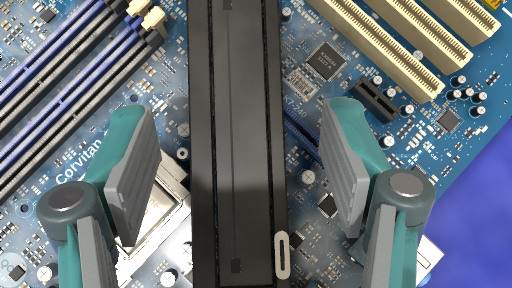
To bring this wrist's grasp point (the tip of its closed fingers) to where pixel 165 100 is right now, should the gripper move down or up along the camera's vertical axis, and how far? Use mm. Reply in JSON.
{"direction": "up", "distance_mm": 23}

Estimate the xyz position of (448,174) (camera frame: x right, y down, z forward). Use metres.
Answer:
(0.096, 0.015, 0.194)

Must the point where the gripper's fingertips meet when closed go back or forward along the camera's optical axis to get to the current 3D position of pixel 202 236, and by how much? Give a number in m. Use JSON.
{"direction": "forward", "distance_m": 0.031}

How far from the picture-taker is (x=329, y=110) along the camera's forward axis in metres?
0.132

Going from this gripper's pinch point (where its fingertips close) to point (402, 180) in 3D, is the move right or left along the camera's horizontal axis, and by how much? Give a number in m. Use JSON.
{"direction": "right", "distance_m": 0.044}

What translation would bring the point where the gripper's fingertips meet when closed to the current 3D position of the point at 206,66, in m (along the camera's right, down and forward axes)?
(-0.016, -0.036, 0.038)

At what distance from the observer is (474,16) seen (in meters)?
0.186

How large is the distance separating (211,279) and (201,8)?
0.391 ft

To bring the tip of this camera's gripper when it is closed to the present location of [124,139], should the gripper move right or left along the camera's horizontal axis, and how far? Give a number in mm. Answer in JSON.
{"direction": "left", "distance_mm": 34}

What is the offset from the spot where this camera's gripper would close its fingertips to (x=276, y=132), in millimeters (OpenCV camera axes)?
(15, -6, 36)

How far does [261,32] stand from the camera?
17.6 cm

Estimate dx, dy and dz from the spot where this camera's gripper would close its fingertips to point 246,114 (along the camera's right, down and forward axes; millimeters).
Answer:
(2, -14, 36)

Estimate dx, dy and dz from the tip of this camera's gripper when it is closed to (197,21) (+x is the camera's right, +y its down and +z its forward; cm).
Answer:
(-2.0, -5.6, 4.0)

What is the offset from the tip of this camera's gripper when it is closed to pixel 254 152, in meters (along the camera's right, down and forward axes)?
(0.005, 0.003, 0.035)

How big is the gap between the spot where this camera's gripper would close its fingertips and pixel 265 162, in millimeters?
37

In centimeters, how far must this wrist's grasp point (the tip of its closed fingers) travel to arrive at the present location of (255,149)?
3.6

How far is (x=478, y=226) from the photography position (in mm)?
194

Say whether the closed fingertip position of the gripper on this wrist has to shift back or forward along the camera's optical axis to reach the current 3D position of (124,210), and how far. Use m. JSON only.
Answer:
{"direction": "back", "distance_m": 0.028}

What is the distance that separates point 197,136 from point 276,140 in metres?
0.035

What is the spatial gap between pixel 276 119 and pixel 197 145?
0.036 m
